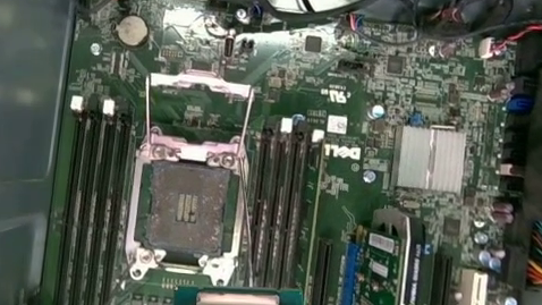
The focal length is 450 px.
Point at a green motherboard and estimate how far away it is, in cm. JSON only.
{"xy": [321, 161], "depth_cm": 27.1}
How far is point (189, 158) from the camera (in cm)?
29.8
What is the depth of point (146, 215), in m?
0.300
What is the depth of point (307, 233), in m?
0.301
